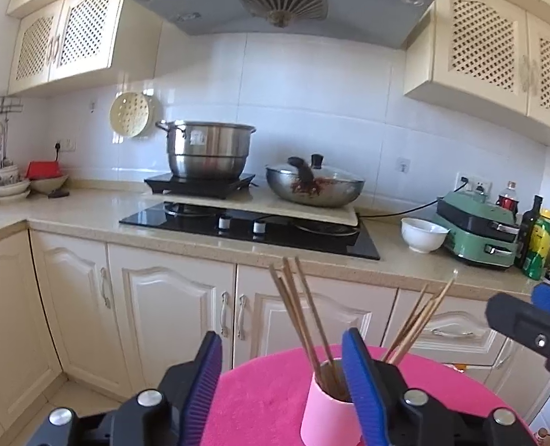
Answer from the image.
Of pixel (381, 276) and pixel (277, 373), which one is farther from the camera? pixel (381, 276)
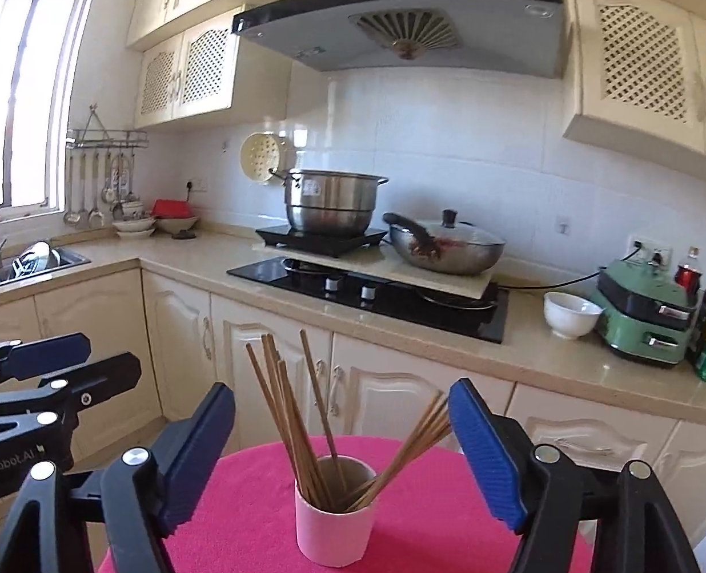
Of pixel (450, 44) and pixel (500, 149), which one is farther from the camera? pixel (500, 149)
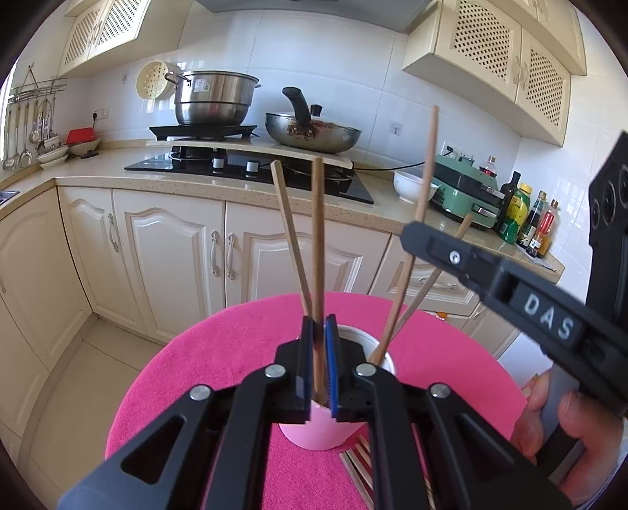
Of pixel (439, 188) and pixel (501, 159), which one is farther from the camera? pixel (501, 159)
